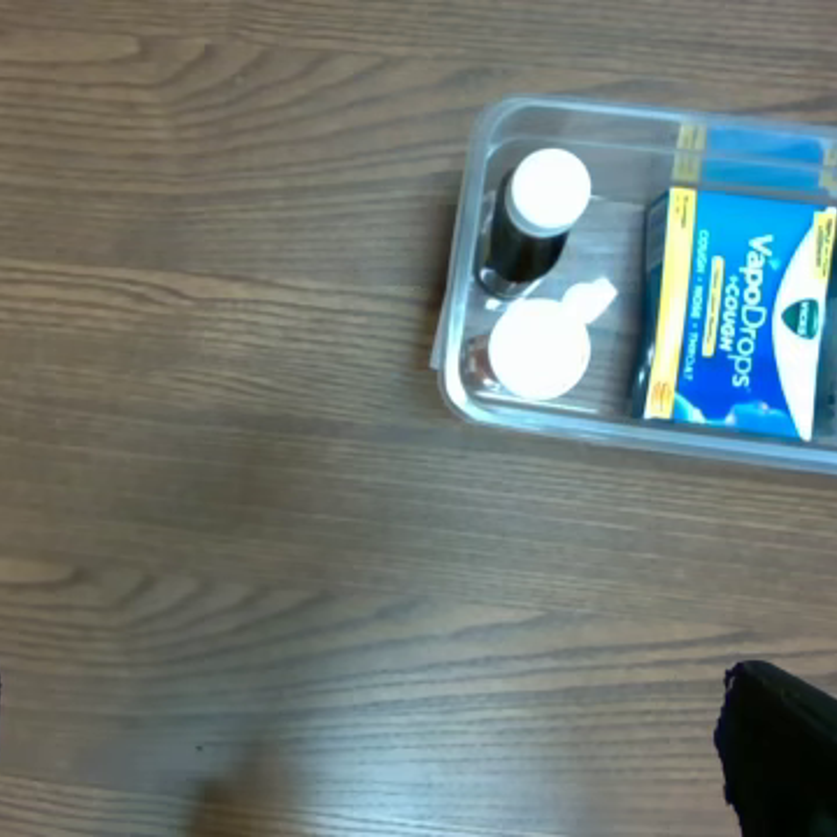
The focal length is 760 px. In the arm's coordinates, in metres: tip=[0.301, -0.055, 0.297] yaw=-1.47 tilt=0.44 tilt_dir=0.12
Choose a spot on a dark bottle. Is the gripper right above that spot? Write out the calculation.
Dark bottle: pixel (542, 201)
Where the gripper would land: (358, 473)
Offset right in the picture ≈ 0.068 m
Offset up in the picture ≈ 0.114 m
Picture right, in the arm's axes = (cos(yaw), sin(yaw)) = (cos(-1.47), sin(-1.47)) = (0.101, -0.995)
Picture up, in the arm's axes = (-sin(yaw), cos(yaw)) = (0.995, 0.101)
Move = offset right × picture right + offset up × picture up = 0.068 × (0.101, -0.995) + 0.114 × (0.995, 0.101) = (0.120, -0.056) m
Goal = tip + move = (0.301, -0.055) + (0.120, -0.056) = (0.421, -0.111) m
Length of the move = √(0.120² + (-0.056)²) = 0.132 m
Lined up (within 0.02 m)? 0.132 ≥ 0.02, so no
